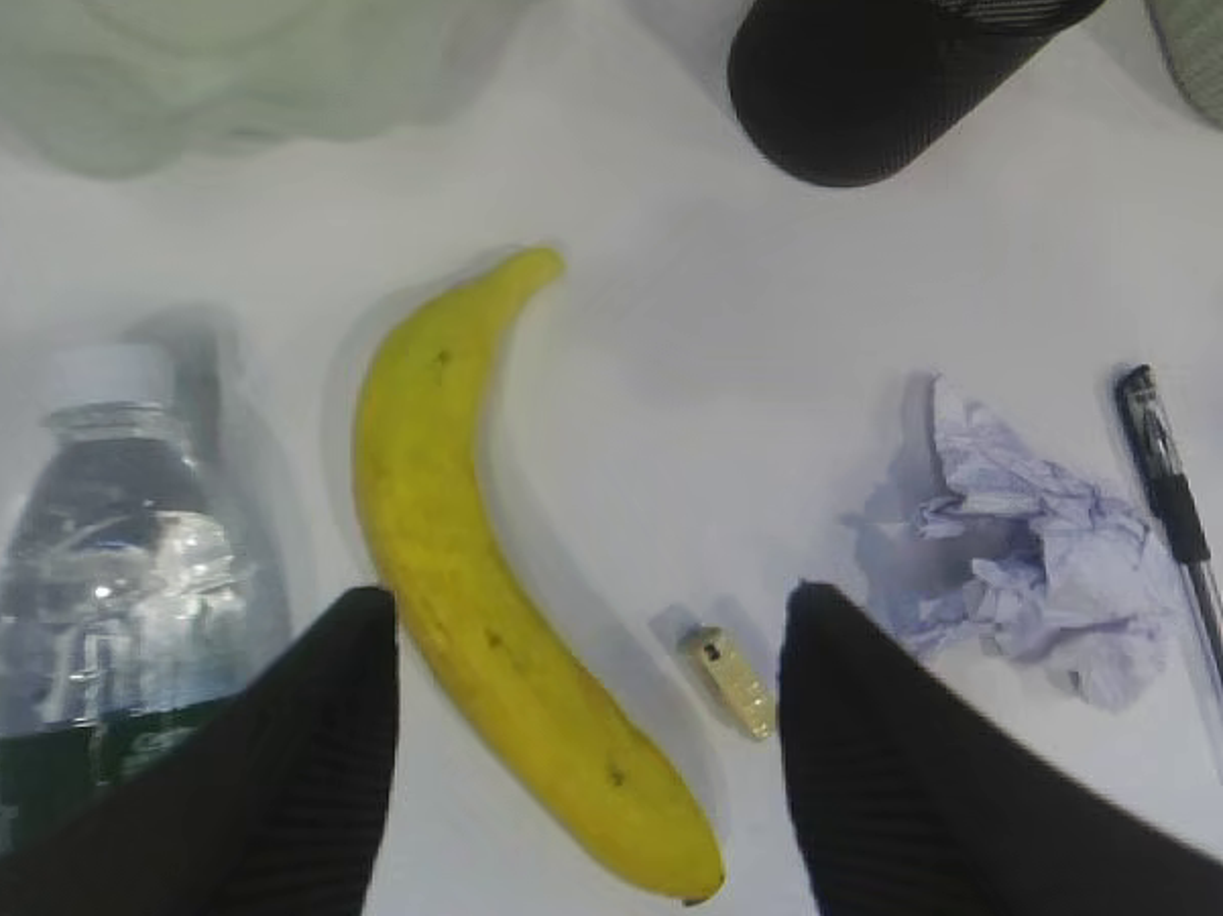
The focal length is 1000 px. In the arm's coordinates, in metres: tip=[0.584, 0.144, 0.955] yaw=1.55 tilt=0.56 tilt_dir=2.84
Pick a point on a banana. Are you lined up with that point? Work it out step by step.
Banana: pixel (497, 656)
Spot straight below the gripper: (484, 606)
Gap right in the picture: about 0.003 m
Gap up in the picture: about -0.013 m
Picture right, in the arm's axes = (cos(yaw), sin(yaw)) = (cos(1.55), sin(1.55)) = (0.021, 1.000)
Picture up, in the arm's axes = (-sin(yaw), cos(yaw)) = (-1.000, 0.021)
Move = gap right * picture right + gap up * picture up = 0.003 * (0.021, 1.000) + (-0.013) * (-1.000, 0.021) = (0.013, 0.003) m
New position = tip + move = (0.584, 0.144) + (0.013, 0.003) = (0.597, 0.147) m
Length of the move = sqrt(0.013^2 + 0.003^2) = 0.013 m
Lined up (within 0.02 m)? 0.013 < 0.02, so yes
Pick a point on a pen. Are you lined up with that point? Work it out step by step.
Pen: pixel (1138, 402)
Spot straight below the gripper: (484, 606)
Gap right in the picture: about 0.224 m
Gap up in the picture: about 0.068 m
Picture right, in the arm's axes = (cos(yaw), sin(yaw)) = (cos(1.55), sin(1.55)) = (0.021, 1.000)
Picture up, in the arm's axes = (-sin(yaw), cos(yaw)) = (-1.000, 0.021)
Move = gap right * picture right + gap up * picture up = 0.224 * (0.021, 1.000) + 0.068 * (-1.000, 0.021) = (-0.063, 0.225) m
New position = tip + move = (0.584, 0.144) + (-0.063, 0.225) = (0.521, 0.369) m
Length of the move = sqrt((-0.063)^2 + 0.225^2) = 0.234 m
Lined up (within 0.02 m)? 0.234 >= 0.02, so no
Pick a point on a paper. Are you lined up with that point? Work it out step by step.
Paper: pixel (1075, 599)
Spot straight below the gripper: (484, 606)
Gap right in the picture: about 0.169 m
Gap up in the picture: about 0.004 m
Picture right, in the arm's axes = (cos(yaw), sin(yaw)) = (cos(1.55), sin(1.55)) = (0.021, 1.000)
Picture up, in the arm's axes = (-sin(yaw), cos(yaw)) = (-1.000, 0.021)
Move = gap right * picture right + gap up * picture up = 0.169 * (0.021, 1.000) + 0.004 * (-1.000, 0.021) = (0.000, 0.169) m
New position = tip + move = (0.584, 0.144) + (0.000, 0.169) = (0.584, 0.313) m
Length of the move = sqrt(0.000^2 + 0.169^2) = 0.169 m
Lined up (within 0.02 m)? 0.169 >= 0.02, so no
